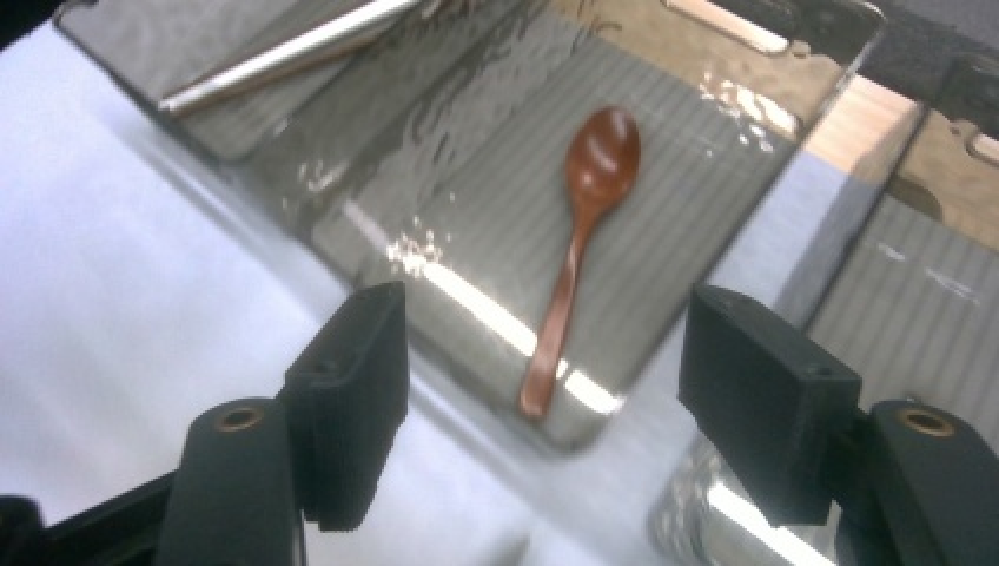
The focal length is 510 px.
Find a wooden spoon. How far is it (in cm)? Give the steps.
Location: (604, 149)
Endpoints: (538, 417), (615, 109)
Span in the image = √((615 − 538)² + (417 − 109)²) = 317 px
Real span ≈ 17.6 cm
Distance = focal length × real span ÷ span in the image = 510 × 17.6 ÷ 317 = 28.3 cm
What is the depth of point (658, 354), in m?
0.261
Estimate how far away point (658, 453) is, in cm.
24.4
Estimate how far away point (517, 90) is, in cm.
32.9
